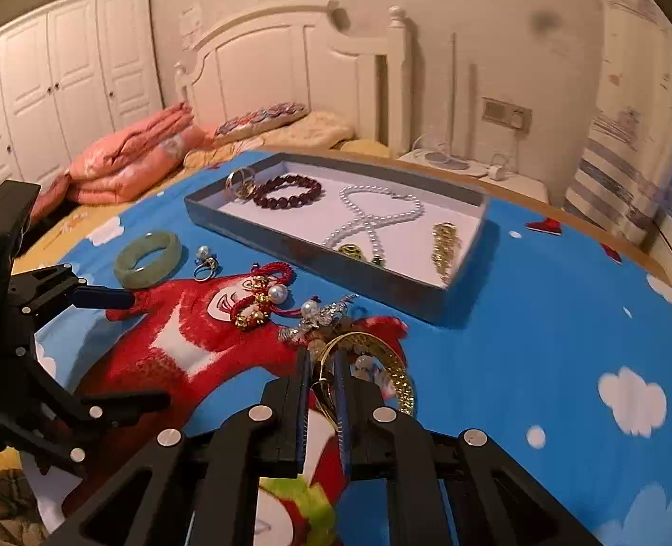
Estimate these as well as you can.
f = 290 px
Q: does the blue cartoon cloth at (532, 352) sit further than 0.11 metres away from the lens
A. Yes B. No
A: A
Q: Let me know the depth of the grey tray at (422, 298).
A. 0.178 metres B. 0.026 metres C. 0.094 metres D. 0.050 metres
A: A
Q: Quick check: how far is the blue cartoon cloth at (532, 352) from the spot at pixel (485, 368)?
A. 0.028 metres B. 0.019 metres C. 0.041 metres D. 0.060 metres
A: C
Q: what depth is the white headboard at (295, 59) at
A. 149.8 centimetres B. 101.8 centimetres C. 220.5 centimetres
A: B
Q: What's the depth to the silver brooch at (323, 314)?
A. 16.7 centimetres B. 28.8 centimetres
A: A
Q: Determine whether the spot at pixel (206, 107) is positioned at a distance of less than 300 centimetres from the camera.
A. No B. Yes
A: B
